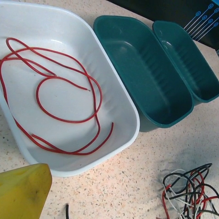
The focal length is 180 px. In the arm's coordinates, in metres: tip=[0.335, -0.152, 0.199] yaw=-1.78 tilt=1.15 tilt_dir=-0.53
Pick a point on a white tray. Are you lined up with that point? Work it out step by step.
White tray: pixel (131, 109)
Where the gripper would land if lowered straight down: (54, 201)
Gap right in the image ~ 0.070 m
Gap up in the image ~ 0.129 m
Image right, in the arm's axes = (cos(yaw), sin(yaw)) = (cos(-1.78), sin(-1.78)) = (-0.208, -0.978)
Image up, in the arm's axes = (-sin(yaw), cos(yaw)) = (0.978, -0.208)
Move = gap right * image right + gap up * image up = 0.070 * (-0.208, -0.978) + 0.129 * (0.978, -0.208) = (0.112, -0.095) m
Target = tip + move = (0.335, -0.152) + (0.112, -0.095) = (0.447, -0.247) m
Length of the move = sqrt(0.112**2 + (-0.095)**2) = 0.147 m
Lined up (within 0.02 m)? 0.147 >= 0.02, so no
